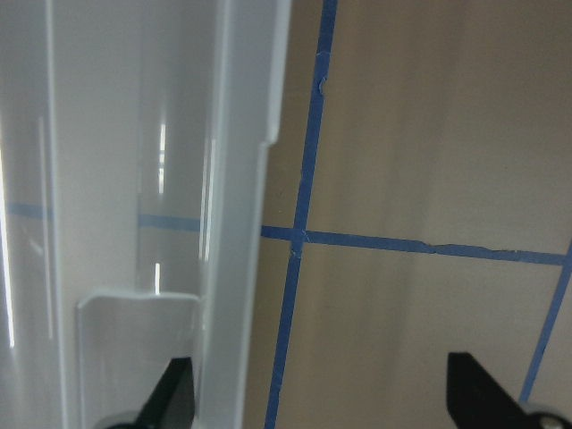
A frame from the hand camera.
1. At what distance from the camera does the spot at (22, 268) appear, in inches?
It's about 12.5 in away.
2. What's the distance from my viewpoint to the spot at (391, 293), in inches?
About 13.8 in.
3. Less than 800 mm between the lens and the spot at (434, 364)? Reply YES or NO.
YES.
